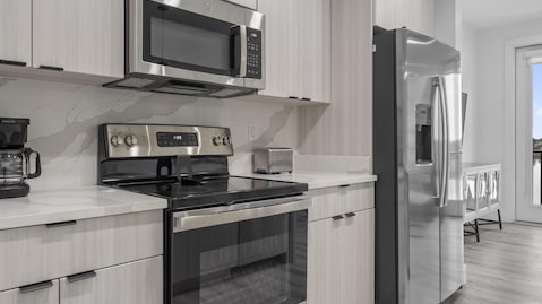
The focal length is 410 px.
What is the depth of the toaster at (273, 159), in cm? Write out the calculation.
Edges: (252, 160), (293, 160)
Physical size ≈ 26.1 cm
Size in the image = 293 - 252 = 41 px
Distance = focal length × physical size / size in the image = 410 × 26.1 / 41 = 261.0 cm
